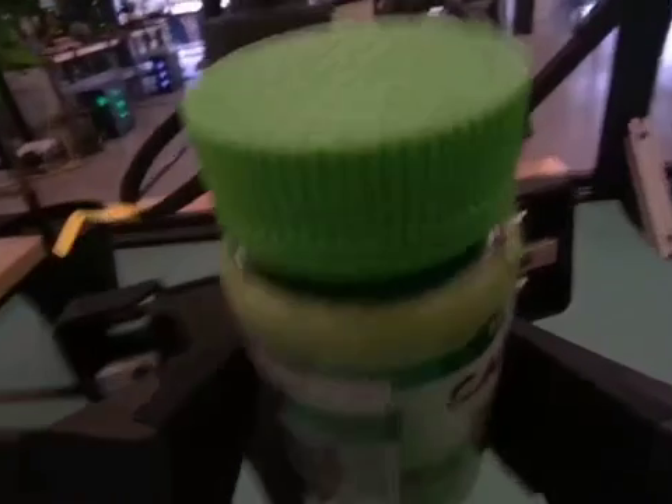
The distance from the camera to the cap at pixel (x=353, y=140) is two inches.
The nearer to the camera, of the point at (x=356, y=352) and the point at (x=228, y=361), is the point at (x=356, y=352).
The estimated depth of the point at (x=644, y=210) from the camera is nineteen inches.
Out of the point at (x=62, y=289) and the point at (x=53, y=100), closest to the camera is the point at (x=62, y=289).
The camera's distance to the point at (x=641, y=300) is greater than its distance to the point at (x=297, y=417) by twelve inches.
